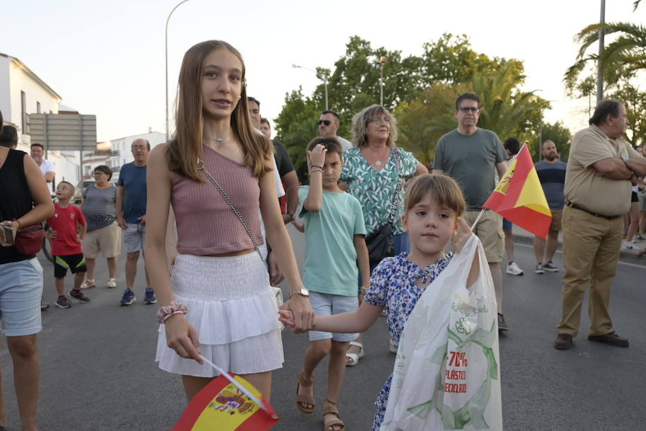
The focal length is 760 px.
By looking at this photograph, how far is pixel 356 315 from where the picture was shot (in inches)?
115

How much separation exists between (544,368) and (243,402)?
395 cm

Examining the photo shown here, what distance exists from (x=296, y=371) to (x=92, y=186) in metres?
6.44

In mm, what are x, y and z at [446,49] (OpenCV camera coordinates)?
(9984, -13377, 61573)

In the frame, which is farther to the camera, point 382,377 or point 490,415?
point 382,377

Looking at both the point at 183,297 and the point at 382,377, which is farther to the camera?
the point at 382,377

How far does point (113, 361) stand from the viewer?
6.36 metres

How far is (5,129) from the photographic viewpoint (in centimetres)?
648

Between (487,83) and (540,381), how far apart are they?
117ft

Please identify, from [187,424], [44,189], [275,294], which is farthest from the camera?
[44,189]

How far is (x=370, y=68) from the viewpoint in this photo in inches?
2497

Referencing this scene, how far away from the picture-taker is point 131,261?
31.0ft

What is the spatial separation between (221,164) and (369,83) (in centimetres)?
6165

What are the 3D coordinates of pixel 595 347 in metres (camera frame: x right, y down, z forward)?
(2.36, 1.14, 6.52)

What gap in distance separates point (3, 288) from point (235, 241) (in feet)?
6.57

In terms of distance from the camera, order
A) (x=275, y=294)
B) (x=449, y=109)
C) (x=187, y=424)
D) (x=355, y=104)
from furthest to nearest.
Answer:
(x=355, y=104) → (x=449, y=109) → (x=275, y=294) → (x=187, y=424)

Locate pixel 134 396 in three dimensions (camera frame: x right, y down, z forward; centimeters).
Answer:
(-131, 126, 530)

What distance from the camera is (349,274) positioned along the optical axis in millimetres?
4871

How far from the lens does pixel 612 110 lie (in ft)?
21.4

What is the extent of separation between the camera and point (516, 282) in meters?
10.5

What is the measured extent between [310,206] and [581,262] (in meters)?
2.89

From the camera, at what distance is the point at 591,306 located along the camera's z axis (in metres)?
6.72

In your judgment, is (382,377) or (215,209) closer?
(215,209)
